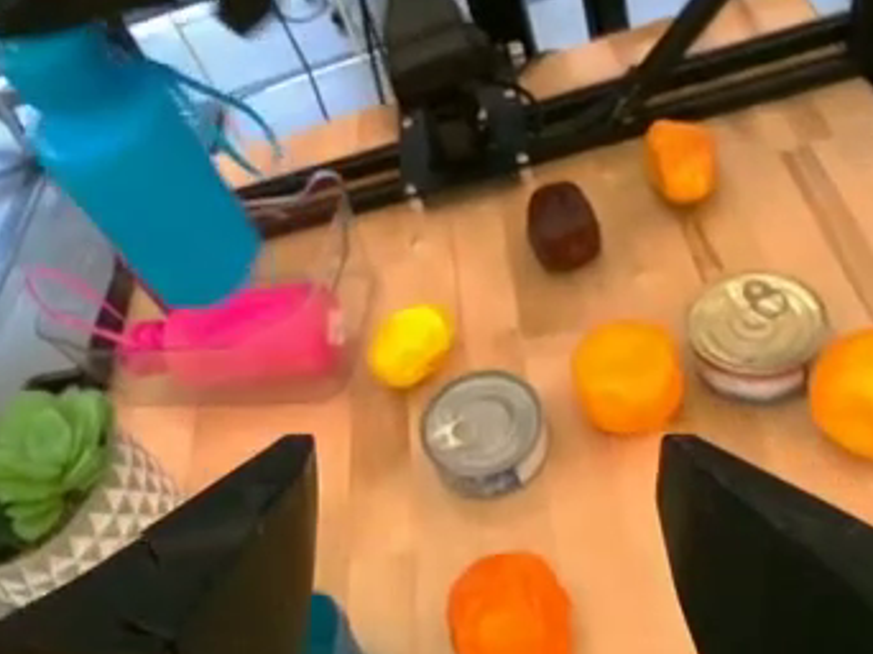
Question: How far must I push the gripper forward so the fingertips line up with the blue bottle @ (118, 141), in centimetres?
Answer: 29.7cm

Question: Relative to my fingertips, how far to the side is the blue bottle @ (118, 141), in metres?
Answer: Left 0.144m

